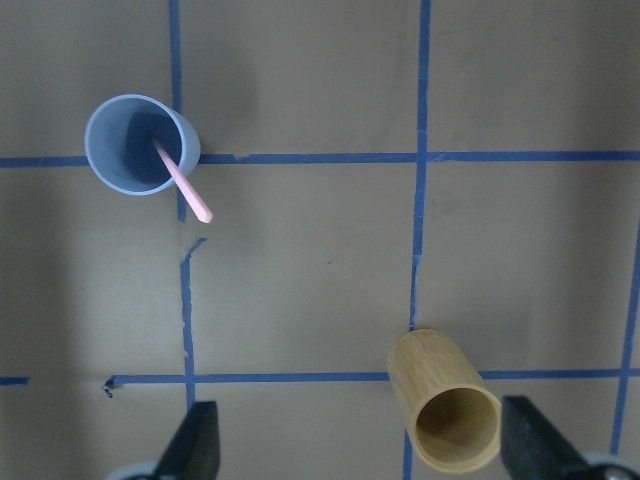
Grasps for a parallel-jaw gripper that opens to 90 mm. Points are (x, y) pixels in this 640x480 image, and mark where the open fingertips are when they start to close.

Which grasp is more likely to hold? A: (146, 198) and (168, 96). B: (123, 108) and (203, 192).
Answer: A

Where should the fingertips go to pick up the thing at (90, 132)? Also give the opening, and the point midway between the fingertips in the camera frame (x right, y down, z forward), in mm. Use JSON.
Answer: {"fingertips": [[154, 204], [173, 95]], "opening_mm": 90, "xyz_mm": [-128, -72, 377]}

